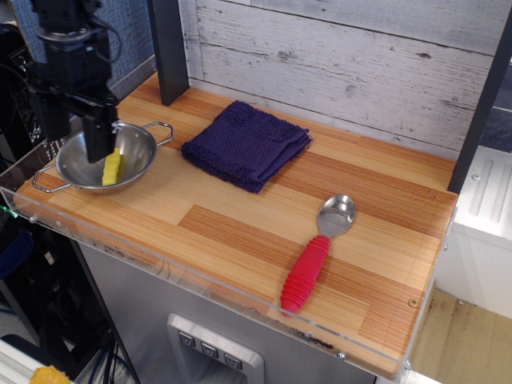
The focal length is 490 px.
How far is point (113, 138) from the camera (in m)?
0.43
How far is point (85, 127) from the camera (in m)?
0.41
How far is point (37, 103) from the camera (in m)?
0.43
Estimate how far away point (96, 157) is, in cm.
42.4
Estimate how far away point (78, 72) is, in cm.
39.7
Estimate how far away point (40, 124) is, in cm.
44.5
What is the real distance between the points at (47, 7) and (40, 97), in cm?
8.9
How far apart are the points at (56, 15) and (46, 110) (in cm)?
9.9
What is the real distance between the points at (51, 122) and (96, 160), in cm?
6.3
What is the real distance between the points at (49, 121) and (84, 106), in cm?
5.0
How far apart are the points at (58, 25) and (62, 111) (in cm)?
10.1
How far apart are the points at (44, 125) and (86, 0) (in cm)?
12.9
